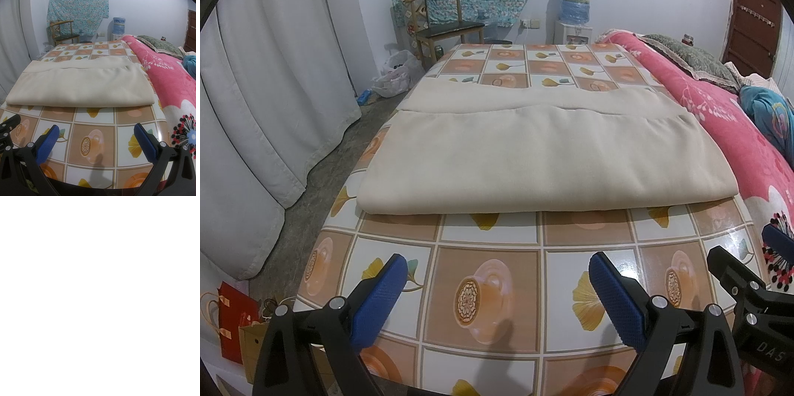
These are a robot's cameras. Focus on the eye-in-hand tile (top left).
the spot at (x=50, y=134) or the spot at (x=153, y=88) in front:
The spot at (x=50, y=134).
the spot at (x=142, y=120) or the spot at (x=133, y=70) in front:
The spot at (x=142, y=120).
the spot at (x=29, y=98) depth (from camera):
0.22 m.
the spot at (x=115, y=82) distance from lens:
0.24 m.
depth of the spot at (x=90, y=98):
0.21 m.
spatial distance the spot at (x=50, y=134) to the spot at (x=115, y=82):
0.20 m.
